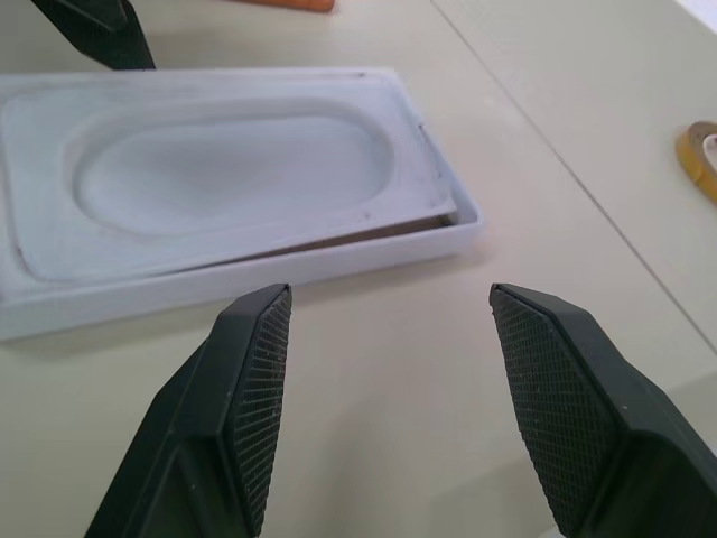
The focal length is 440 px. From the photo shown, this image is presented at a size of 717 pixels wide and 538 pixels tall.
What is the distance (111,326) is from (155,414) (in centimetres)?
9.9

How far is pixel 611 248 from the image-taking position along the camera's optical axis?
0.245 metres

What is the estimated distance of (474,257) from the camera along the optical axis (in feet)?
0.678

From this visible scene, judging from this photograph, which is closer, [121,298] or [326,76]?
[121,298]

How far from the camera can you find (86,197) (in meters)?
0.159

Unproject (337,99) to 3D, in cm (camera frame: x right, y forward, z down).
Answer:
(-0.8, 22.0, -8.5)

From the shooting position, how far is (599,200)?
268mm

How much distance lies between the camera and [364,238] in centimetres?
18.0

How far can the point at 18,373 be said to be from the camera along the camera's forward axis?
130 millimetres

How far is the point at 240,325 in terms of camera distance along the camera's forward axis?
7.3 centimetres

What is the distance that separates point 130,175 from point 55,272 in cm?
5.2

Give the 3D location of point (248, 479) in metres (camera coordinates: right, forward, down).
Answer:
(-0.015, 0.064, 0.031)

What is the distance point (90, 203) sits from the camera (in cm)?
15.9

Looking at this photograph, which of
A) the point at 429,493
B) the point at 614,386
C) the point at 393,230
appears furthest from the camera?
the point at 393,230

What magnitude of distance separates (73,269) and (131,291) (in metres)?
0.019

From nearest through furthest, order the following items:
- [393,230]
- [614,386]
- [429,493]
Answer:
[614,386], [429,493], [393,230]

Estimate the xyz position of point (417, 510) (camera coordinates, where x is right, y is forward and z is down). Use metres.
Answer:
(0.018, 0.122, 0.067)

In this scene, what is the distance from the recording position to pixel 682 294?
9.42 inches

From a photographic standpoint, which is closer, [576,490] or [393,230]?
[576,490]

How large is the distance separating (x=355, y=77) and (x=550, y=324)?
0.639 ft

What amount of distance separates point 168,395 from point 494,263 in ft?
0.571

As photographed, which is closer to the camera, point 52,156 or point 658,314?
point 52,156

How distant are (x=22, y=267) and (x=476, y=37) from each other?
349 millimetres
